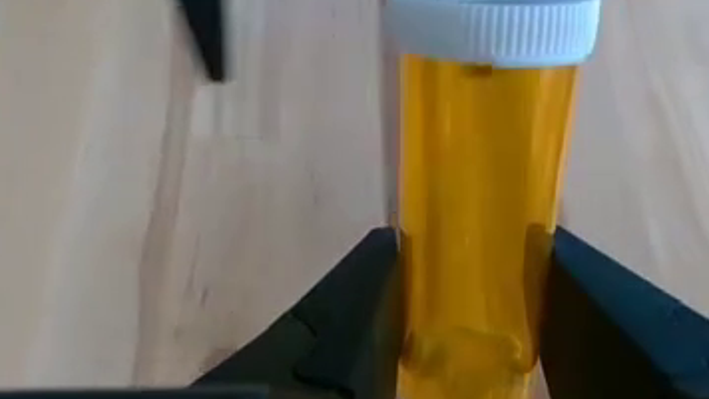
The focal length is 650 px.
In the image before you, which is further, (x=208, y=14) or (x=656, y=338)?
(x=208, y=14)

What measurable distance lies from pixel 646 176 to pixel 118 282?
9.71 inches

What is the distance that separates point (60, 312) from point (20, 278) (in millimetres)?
20

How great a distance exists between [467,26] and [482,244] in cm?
3.0

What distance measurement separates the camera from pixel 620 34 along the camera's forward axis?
0.353m

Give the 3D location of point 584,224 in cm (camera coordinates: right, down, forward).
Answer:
(10.8, 1.2, 29.7)

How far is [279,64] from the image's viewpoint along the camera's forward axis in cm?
30.8

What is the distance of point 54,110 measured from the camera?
0.281m

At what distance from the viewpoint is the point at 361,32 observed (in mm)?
324

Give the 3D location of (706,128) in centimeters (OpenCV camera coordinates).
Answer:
(19.2, -3.8, 33.4)

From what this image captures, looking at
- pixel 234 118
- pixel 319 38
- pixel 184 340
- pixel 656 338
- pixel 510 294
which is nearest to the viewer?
pixel 656 338

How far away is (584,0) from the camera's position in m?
0.079

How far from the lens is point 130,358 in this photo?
244 millimetres

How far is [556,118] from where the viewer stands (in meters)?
0.084

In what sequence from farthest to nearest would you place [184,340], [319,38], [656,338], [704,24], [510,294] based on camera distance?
[704,24] > [319,38] > [184,340] > [510,294] > [656,338]

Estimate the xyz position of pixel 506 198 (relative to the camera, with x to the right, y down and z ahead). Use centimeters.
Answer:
(2.1, 0.0, 8.6)

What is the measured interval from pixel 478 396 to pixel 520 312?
0.014 m

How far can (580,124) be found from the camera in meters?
0.321

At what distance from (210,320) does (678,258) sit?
21.2cm

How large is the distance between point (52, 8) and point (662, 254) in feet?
1.004

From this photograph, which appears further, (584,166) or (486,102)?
(584,166)

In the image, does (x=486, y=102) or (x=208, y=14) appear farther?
(x=208, y=14)

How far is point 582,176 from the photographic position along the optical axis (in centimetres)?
30.8
